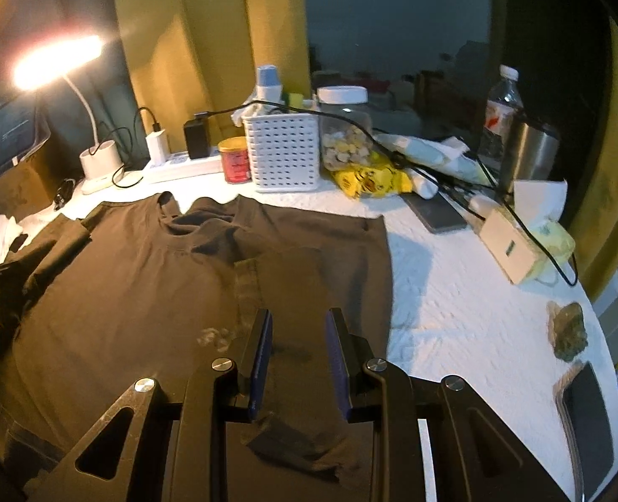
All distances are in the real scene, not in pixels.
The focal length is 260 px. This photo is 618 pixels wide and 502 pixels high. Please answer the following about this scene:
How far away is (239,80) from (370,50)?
0.313 metres

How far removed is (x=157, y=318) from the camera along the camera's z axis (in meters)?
0.204

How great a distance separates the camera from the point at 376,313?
198mm

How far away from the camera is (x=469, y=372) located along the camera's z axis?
6.48 inches

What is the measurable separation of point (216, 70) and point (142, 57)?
0.459 feet

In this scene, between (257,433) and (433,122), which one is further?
(433,122)

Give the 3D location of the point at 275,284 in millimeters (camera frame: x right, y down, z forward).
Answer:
(-30, 29, 226)

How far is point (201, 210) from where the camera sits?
0.285m

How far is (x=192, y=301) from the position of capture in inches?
8.62

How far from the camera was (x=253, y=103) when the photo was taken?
32.5 centimetres

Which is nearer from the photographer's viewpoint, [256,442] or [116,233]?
[256,442]

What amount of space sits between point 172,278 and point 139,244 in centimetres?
8.8

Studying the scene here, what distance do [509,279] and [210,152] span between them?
1.567ft

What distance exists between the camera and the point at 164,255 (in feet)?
0.850

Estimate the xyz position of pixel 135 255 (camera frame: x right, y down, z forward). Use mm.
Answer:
(-205, 6, 259)

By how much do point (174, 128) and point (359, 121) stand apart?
12.83 inches

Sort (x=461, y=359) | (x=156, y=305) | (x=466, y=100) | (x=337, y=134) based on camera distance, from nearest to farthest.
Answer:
(x=461, y=359)
(x=156, y=305)
(x=337, y=134)
(x=466, y=100)

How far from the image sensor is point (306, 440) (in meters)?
0.134

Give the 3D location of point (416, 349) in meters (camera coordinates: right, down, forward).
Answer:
(0.086, 0.079, 0.185)

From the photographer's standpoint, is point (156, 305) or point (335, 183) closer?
point (156, 305)

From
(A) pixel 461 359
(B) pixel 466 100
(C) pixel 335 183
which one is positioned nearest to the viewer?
(A) pixel 461 359

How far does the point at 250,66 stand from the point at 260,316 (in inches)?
16.53

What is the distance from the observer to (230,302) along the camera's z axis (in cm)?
21.8
